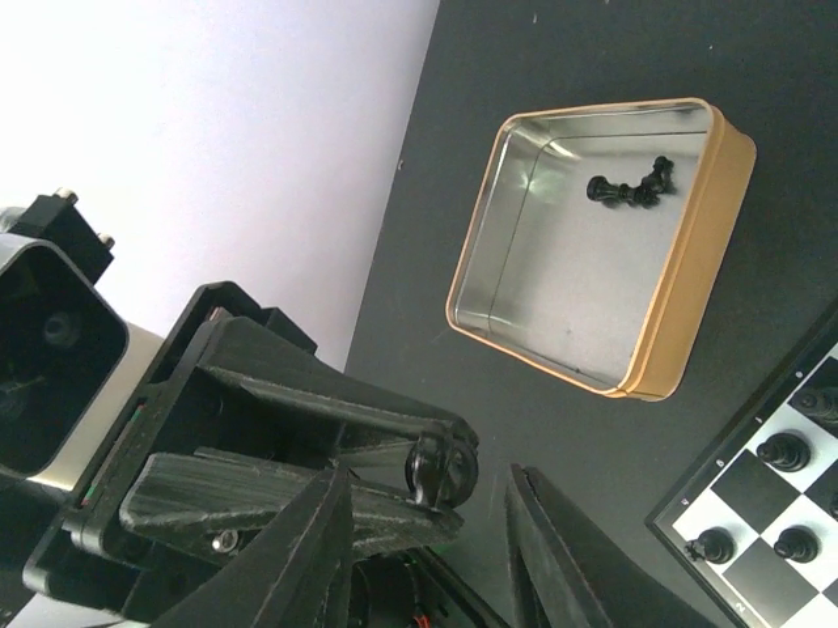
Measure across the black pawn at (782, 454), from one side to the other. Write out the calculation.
Physical size ≈ 1.8 cm
Edges: (776, 467), (793, 434)
Size in the image = √((793 - 776)² + (467 - 434)²) = 37 px
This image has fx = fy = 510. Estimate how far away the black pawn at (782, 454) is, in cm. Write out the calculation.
Distance = focal length · physical size / size in the image = 510 · 1.8 / 37 = 24.8 cm
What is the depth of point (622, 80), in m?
0.399
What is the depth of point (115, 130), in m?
0.552
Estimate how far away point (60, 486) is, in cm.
14.0
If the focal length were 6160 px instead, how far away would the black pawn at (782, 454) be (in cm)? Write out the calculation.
Distance = focal length · physical size / size in the image = 6160 · 1.8 / 37 = 299.7 cm
